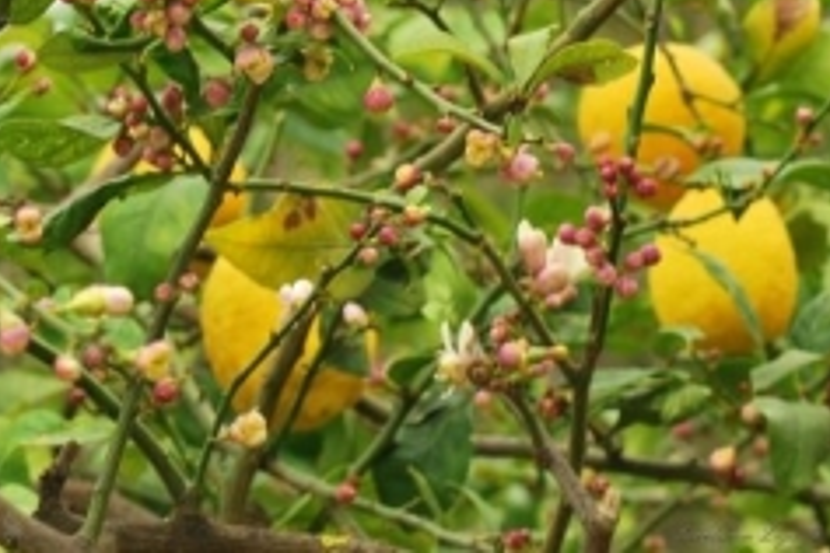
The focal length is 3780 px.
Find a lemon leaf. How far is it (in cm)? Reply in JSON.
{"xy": [295, 243], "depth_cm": 148.8}
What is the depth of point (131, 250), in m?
1.565
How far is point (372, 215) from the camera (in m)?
1.432
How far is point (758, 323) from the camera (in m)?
1.676
